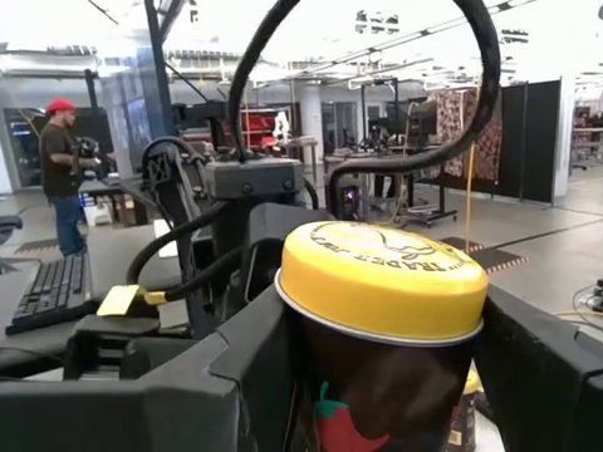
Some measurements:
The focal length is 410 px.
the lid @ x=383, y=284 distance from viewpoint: 0.08 m
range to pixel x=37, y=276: 1.11 m
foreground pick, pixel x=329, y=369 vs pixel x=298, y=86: Pixel x=329, y=369
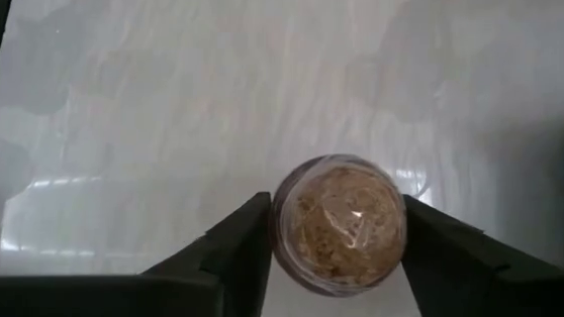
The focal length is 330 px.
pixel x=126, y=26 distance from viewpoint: 0.18 m
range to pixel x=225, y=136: 0.16 m
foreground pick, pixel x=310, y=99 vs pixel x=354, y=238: Pixel x=354, y=238
